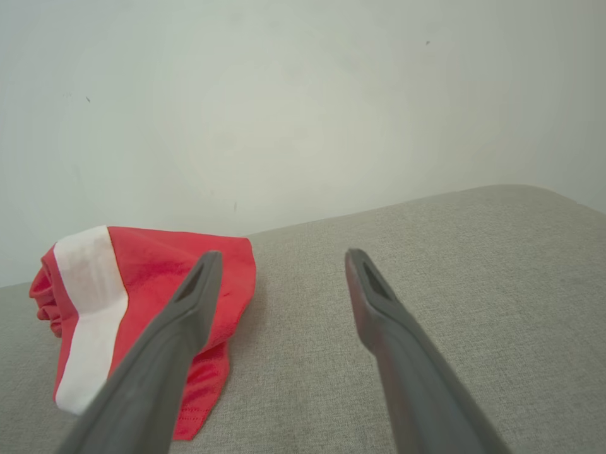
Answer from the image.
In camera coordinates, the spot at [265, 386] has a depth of 209 millimetres.
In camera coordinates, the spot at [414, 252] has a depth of 321 millimetres.
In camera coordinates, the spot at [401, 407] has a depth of 63 millimetres.
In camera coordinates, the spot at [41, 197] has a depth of 593 millimetres.
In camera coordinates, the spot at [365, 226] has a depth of 403 millimetres.
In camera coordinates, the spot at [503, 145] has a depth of 579 millimetres.
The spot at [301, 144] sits 571 millimetres from the camera.
